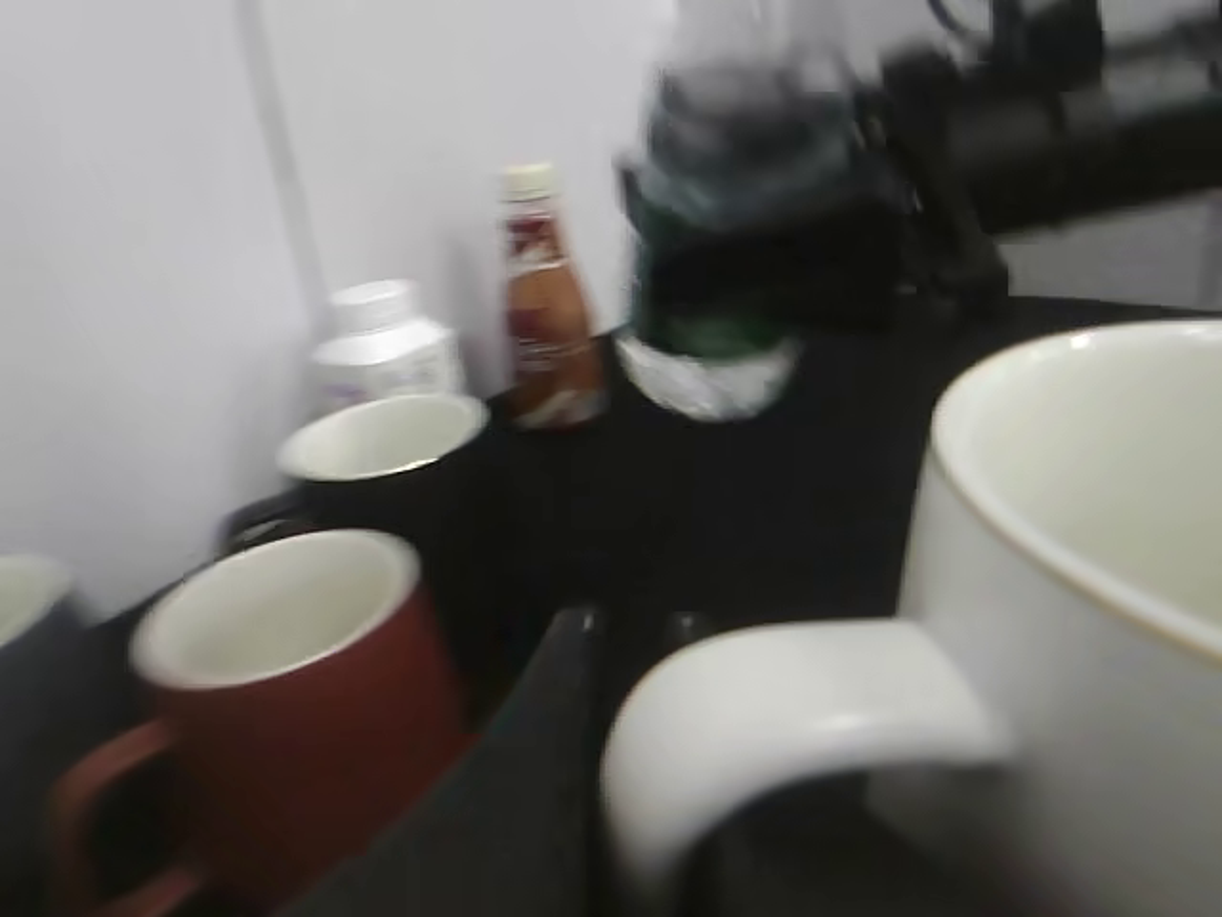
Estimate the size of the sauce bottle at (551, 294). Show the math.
Physical span ≈ 16.2 cm
Opposite edges: (543, 165), (560, 427)
Span in the image = sqrt((560 - 543)^2 + (427 - 165)^2) = 263 px
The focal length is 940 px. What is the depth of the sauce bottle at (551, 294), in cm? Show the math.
Depth = focal length * physical span / span in the image = 940 * 16.2 / 263 = 57.9 cm
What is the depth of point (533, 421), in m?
0.595
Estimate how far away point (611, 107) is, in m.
0.785
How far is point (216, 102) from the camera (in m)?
0.500
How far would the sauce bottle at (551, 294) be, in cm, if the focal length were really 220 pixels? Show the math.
Depth = focal length * physical span / span in the image = 220 * 16.2 / 263 = 13.6 cm
